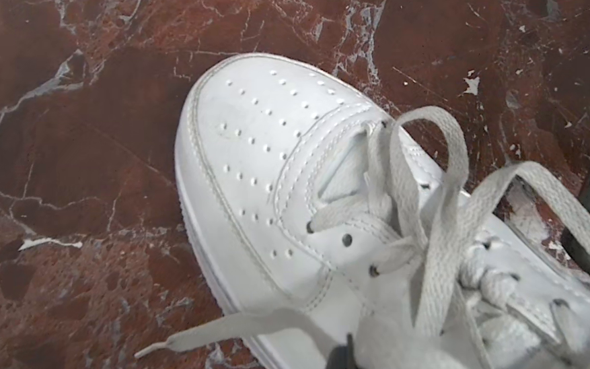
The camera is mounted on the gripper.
(1) Is the separation between the point at <539, 322> and the camera under 20 centimetres? (Y/N)
Solution: Y
(2) Camera-to-point at <422, 203> range?
Solution: ~14.3 centimetres
(3) Quick one: the point at <210, 267> or the point at <113, 16>, which is farther out from the camera?
Solution: the point at <113, 16>
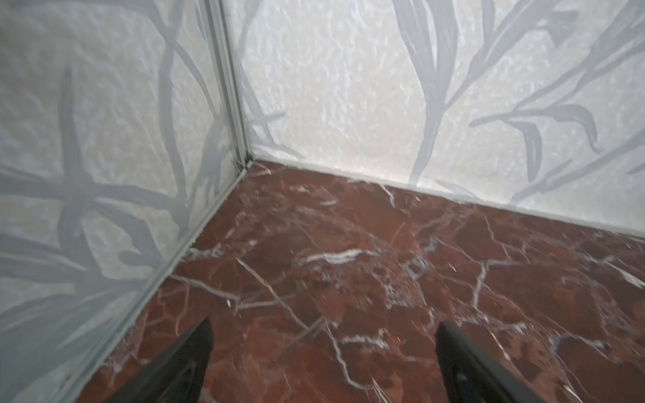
(4) Is the separation between the point at <210, 349> and the camera under 20 centimetres? (Y/N)
Solution: Y
(5) Camera-to-point at <555, 190> range?
Solution: ~45.5 centimetres
(6) Quick one: the point at <457, 375> or the point at <450, 175>, which is farther out from the camera?
Solution: the point at <450, 175>
